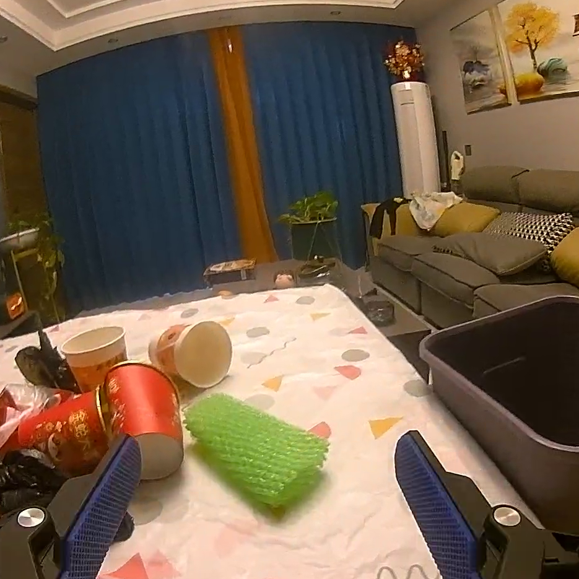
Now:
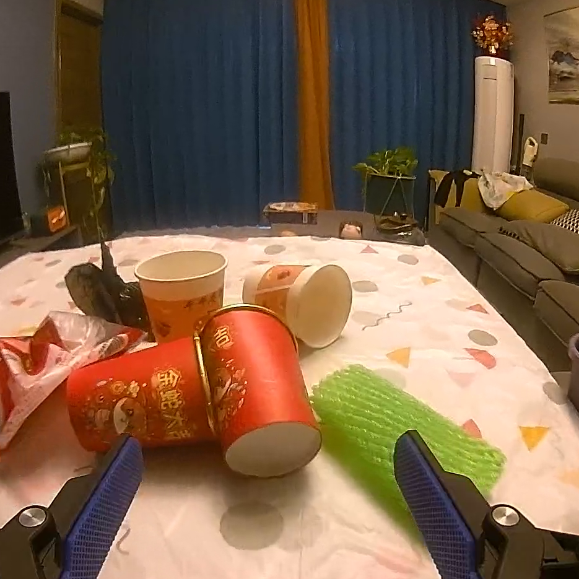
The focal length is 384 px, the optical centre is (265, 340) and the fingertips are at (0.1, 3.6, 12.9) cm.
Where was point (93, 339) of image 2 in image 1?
[38, 401]
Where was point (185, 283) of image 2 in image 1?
[93, 353]
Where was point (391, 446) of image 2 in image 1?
[238, 448]
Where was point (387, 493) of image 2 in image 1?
[238, 482]
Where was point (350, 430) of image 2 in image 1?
[212, 440]
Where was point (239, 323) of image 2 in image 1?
[123, 374]
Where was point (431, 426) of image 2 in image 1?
[269, 428]
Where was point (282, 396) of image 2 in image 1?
[148, 420]
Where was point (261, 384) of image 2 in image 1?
[134, 413]
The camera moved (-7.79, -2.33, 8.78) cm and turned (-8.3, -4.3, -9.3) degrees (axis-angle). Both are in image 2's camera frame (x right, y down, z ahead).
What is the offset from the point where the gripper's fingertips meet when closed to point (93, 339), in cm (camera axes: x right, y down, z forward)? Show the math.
Match in image 1: (38, 401)
Lens distortion: too large to triangulate
Depth ≈ 27.6 cm
Right of the camera ≈ -13.4 cm
Down from the camera ≈ -0.1 cm
Offset = (right, down, depth) − fingertips = (-13.4, -0.1, 27.6) − (0.1, 3.6, 12.9) = (-13.5, -3.7, 14.7) cm
If I closed now, would that point be between the fingertips? no
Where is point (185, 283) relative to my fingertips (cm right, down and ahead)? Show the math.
Match in image 1: (93, 353)
Lens distortion: too large to triangulate
Depth ≈ 25.6 cm
Right of the camera ≈ -5.5 cm
Down from the camera ≈ -3.9 cm
Offset = (right, down, depth) − fingertips = (-5.5, -3.9, 25.6) − (0.1, 3.6, 12.9) = (-5.6, -7.5, 12.7) cm
If I closed now, would that point be between the fingertips? no
